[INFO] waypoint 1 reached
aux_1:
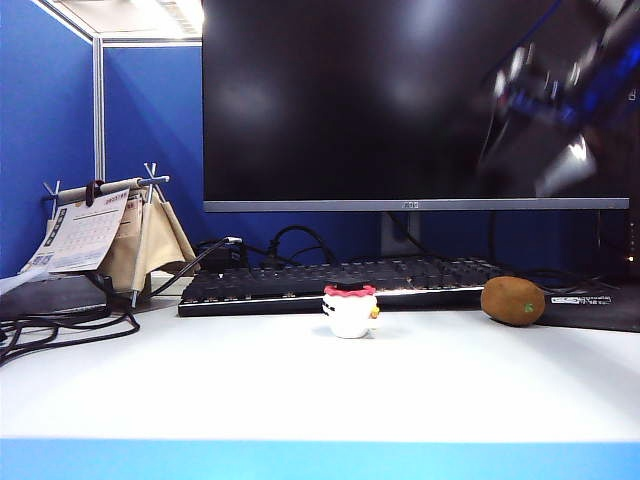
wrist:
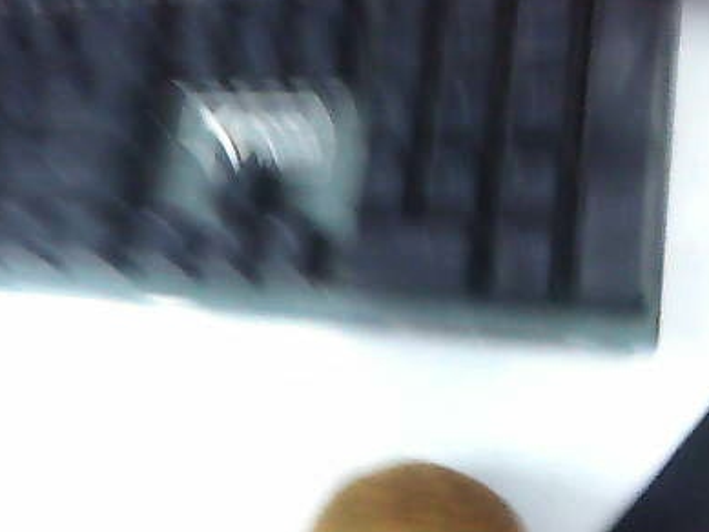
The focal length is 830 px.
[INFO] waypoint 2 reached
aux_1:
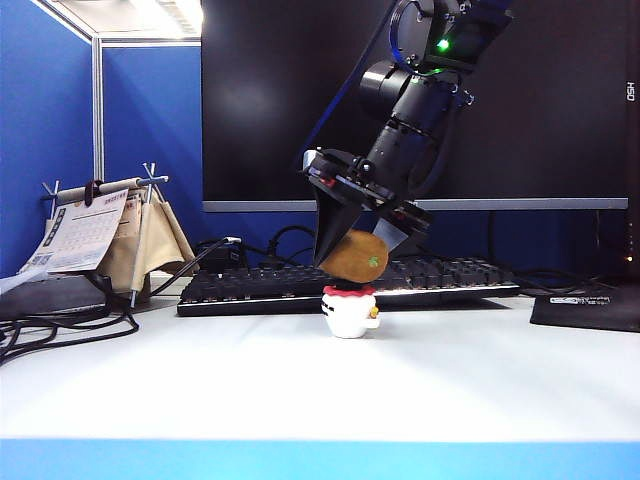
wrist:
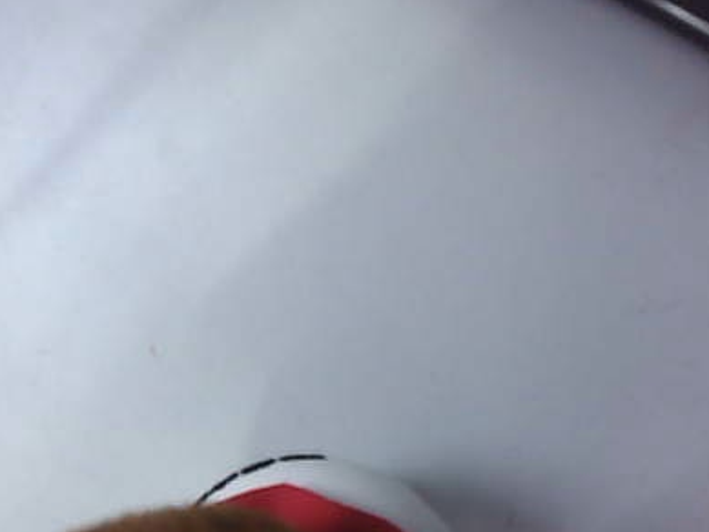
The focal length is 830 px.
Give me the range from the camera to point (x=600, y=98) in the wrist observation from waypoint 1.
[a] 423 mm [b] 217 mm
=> b
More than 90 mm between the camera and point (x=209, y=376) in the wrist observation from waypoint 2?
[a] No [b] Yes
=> b
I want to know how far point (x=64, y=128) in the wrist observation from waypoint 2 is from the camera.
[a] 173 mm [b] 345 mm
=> a
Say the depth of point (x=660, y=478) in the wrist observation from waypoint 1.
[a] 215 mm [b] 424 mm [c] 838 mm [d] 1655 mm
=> a
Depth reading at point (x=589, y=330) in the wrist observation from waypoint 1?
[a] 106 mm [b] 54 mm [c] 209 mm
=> c
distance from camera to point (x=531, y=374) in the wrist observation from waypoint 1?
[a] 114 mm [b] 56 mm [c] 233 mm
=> c
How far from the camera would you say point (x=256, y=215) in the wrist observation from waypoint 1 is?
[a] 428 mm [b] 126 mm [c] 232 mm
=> c
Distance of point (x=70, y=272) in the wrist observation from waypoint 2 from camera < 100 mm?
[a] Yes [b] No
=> b
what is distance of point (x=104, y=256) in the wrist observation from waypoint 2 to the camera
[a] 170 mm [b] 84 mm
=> a
